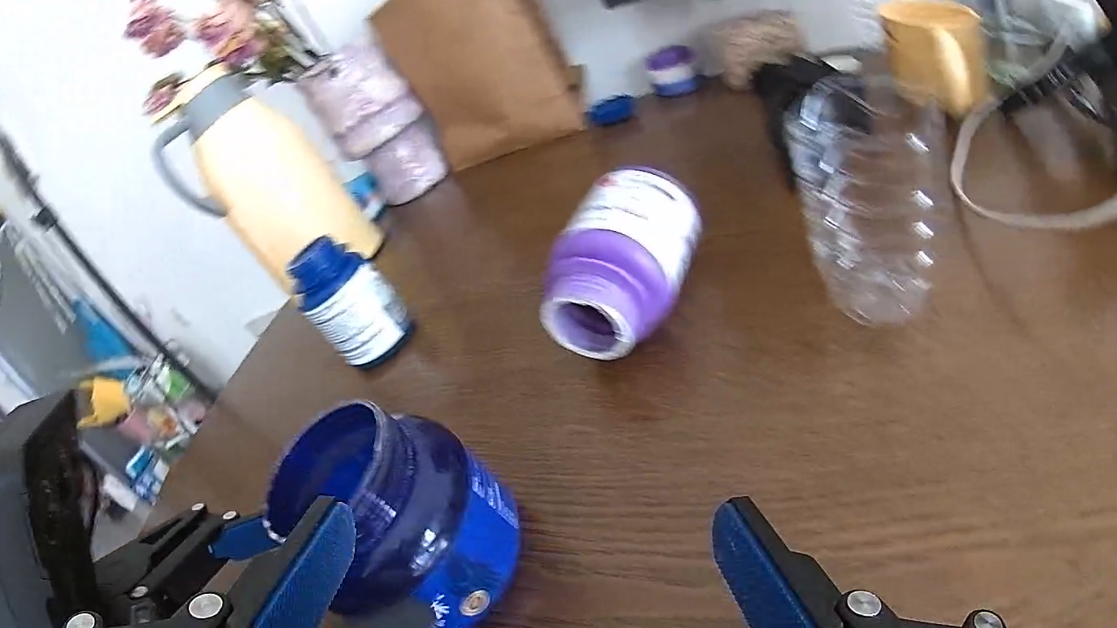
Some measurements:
[request] Compared with the left side of the image, does the right side show less or more of the small blue bottle located at [343, 296]?
[reply] Less
[request] Scanning this photo from bottom to top, which do you reach first, the blue jar located at [438, 534] or the small blue bottle located at [343, 296]?
[reply] The blue jar
[request] If someone said the small blue bottle located at [343, 296] is farther from the camera than the blue jar located at [438, 534], would they be right or wrong?
[reply] Right
[request] Which of the blue jar located at [438, 534] or the purple bottle located at [619, 263] would a right-to-left scan of the image pass over second?
[reply] The blue jar
[request] If the blue jar located at [438, 534] and the purple bottle located at [619, 263] were accidentally swapped, on which side of the purple bottle located at [619, 263] would the blue jar located at [438, 534] then be, right or left?
[reply] Right
[request] If the camera faces along -z, as in OpenGL, which would have the larger z coordinate, the small blue bottle located at [343, 296] or the blue jar located at [438, 534]?
[reply] The blue jar
